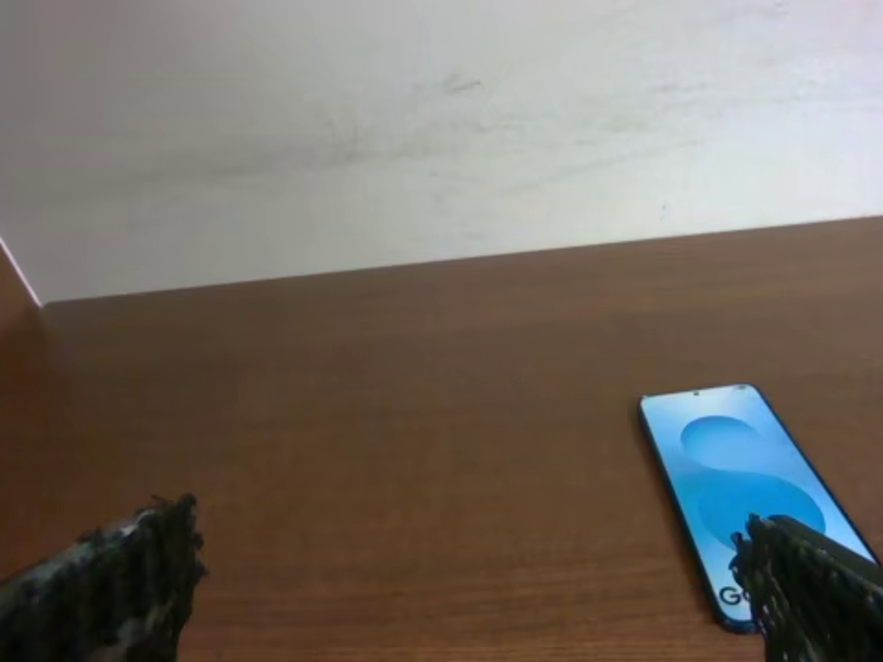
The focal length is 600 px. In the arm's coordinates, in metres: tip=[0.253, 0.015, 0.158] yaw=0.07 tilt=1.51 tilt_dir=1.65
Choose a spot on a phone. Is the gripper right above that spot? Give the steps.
Phone: pixel (740, 471)
Spot straight below the gripper: below the image
Gap right in the image ≈ 0.117 m
Gap up in the image ≈ 0.177 m
Image right, in the arm's axes = (cos(yaw), sin(yaw)) = (cos(0.07), sin(0.07)) = (0.998, 0.070)
Image up, in the arm's axes = (-sin(yaw), cos(yaw)) = (-0.070, 0.998)
Move = gap right × image right + gap up × image up = 0.117 × (0.998, 0.070) + 0.177 × (-0.070, 0.998) = (0.104, 0.185) m
New position = tip + move = (0.253, 0.015) + (0.104, 0.185) = (0.357, 0.200) m
Length of the move = √(0.104² + 0.185²) = 0.212 m
Lined up (within 0.02 m)? 0.212 ≥ 0.02, so no
